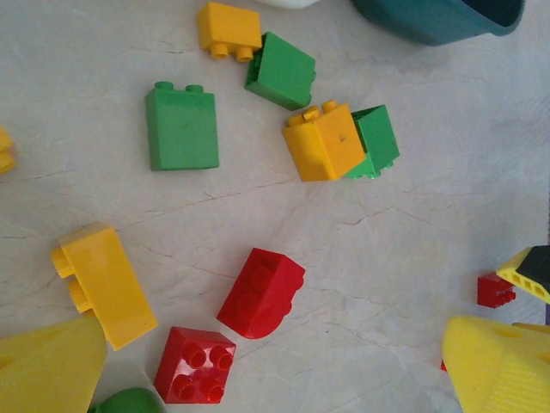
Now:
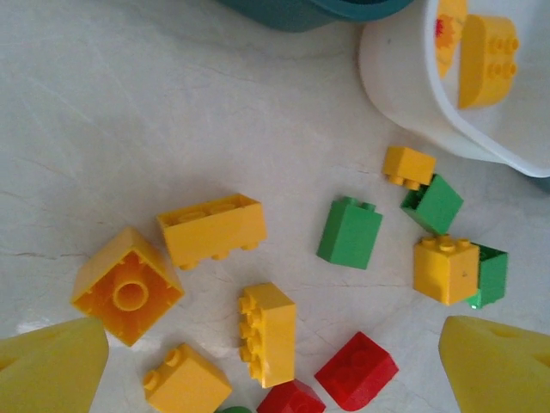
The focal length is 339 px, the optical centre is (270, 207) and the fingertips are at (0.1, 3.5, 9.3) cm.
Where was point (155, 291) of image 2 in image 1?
out of view
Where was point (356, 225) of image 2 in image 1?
[180, 114]
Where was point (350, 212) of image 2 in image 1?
[165, 99]
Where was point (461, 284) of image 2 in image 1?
[342, 151]
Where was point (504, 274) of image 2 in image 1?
[390, 129]
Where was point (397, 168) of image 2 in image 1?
[210, 32]
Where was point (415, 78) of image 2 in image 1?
out of view
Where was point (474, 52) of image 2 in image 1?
out of view
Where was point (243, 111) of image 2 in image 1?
out of view
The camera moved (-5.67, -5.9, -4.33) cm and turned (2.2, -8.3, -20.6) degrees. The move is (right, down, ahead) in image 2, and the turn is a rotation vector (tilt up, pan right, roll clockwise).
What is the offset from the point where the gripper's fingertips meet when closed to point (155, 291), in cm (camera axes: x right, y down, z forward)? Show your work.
Same point in image 1: out of view, so can't triangulate
Estimated depth ≈ 14.9 cm
Right of the camera = (x - centre x) · depth / focal length = (155 - 270) · 14.9 / 339 = -5.1 cm
Down from the camera = (y - centre y) · depth / focal length = (291 - 207) · 14.9 / 339 = 3.7 cm
Offset = (right, down, depth) - fingertips = (-5.1, 3.7, 14.9) - (0.1, 3.5, 9.3) = (-5.2, 0.2, 5.6) cm
Between the fingers? no
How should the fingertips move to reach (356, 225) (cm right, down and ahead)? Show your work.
Same point in image 1: (180, 114)
Lens distortion: small
Corrected for the turn = (180, 114) rotated by (-2.2, 8.3, 20.6) degrees = (265, 113)
Shift in y = 113 - 225 = -112 px
Pixels from centre = 113 - 207 = -94 px
Depth = (focal length · move down - pixels from centre · move ahead) / shift = (339 · (-5.9) - (-94) · (-4.33)) / (-112) = (-2000.1 - 407.02) / (-112) = -2407.12 / (-112) = 21.5 cm
Right of the camera = (x - centre x) · depth / focal length = (356 - 270) · 21.5 / 339 = 5.5 cm
Down from the camera = (y - centre y) · depth / focal length = (225 - 207) · 21.5 / 339 = 1.1 cm
Offset = (right, down, depth) - fingertips = (5.5, 1.1, 21.5) - (0.1, 3.5, 9.3) = (5.4, -2.4, 12.2) cm
Between the fingers? no
